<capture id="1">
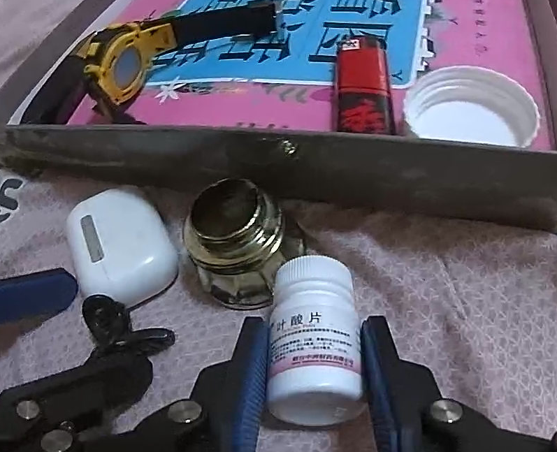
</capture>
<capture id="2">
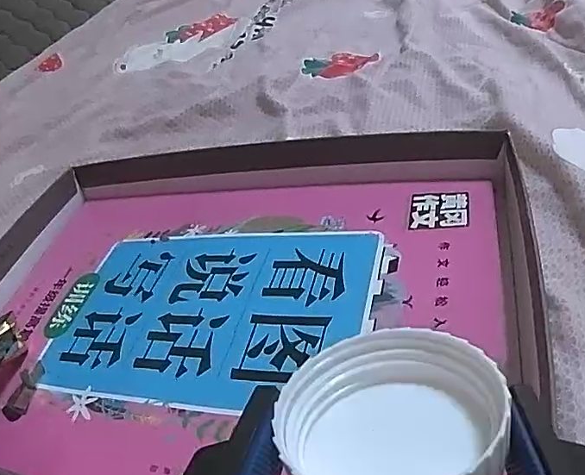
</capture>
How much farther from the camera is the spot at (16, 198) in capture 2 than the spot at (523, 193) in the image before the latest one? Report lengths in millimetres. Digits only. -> 289
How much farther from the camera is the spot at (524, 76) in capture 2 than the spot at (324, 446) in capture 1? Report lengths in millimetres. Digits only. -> 283
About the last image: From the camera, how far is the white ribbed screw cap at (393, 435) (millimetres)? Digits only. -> 107
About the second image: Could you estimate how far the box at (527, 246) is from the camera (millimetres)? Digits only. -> 205
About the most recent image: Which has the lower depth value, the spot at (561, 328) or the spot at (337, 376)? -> spot at (337, 376)
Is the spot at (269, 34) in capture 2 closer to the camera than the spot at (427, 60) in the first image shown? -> No
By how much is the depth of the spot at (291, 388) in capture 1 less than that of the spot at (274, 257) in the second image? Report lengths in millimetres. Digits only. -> 173
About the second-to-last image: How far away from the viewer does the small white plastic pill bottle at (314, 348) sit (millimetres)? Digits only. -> 107
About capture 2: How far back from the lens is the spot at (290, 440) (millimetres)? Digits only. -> 106
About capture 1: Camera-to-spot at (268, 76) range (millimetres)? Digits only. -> 200
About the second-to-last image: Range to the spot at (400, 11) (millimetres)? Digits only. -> 211
